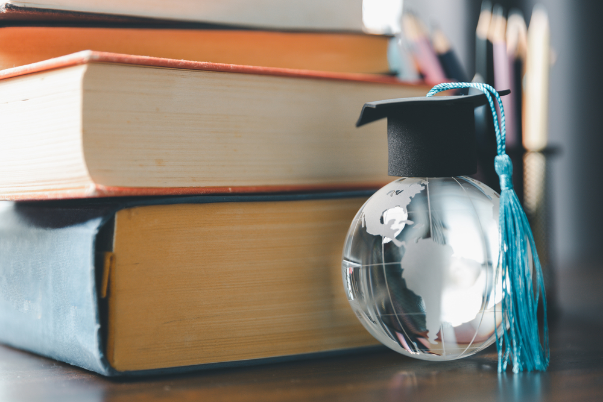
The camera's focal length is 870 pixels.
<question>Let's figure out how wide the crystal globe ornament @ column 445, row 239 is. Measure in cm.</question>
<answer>approx. 7.5cm</answer>
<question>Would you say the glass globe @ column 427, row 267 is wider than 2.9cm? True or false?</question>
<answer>true</answer>
